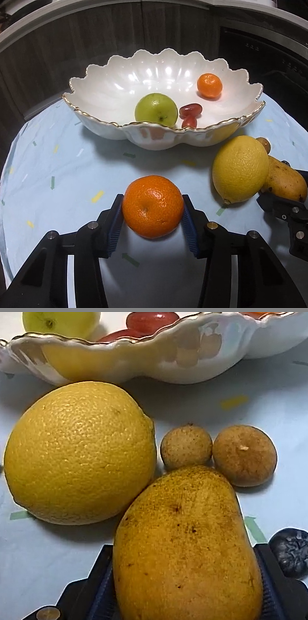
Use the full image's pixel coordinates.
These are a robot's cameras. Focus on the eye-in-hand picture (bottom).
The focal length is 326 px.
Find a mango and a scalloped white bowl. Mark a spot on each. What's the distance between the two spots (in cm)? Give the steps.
Mango: at (188, 568), depth ≈ 8.8 cm
Scalloped white bowl: at (233, 347), depth ≈ 12.1 cm
Offset across the image ≈ 7.8 cm
Depth offset = 12.1 - 8.8 = 3.3 cm
Distance = √(offset across the image² + depth offset²) = √(7.8² + 3.3²) = 8.5 cm
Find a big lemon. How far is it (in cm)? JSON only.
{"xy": [80, 452], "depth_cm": 9.7}
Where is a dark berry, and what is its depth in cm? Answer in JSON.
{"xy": [295, 552], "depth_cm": 11.3}
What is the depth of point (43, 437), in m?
0.099
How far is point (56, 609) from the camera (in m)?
0.077
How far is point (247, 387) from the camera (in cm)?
16.9
